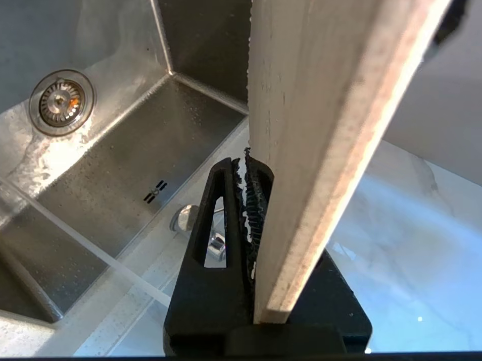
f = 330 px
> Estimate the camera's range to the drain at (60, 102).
About 0.536 m from the camera.
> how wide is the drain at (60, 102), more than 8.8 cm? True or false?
true
